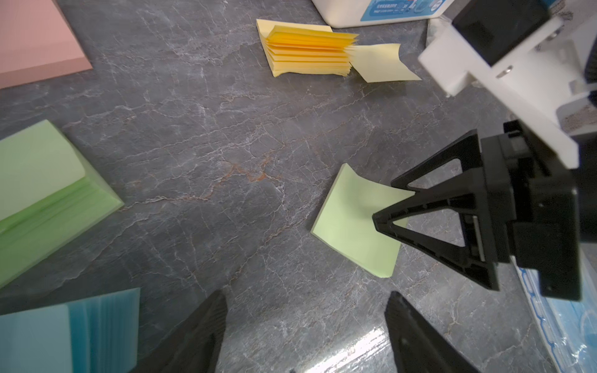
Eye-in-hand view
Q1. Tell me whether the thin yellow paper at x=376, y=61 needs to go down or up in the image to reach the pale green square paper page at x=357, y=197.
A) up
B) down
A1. B

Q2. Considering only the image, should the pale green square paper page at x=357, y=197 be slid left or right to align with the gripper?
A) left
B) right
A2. A

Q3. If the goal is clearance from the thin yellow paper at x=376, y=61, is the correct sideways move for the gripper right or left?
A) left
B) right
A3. A

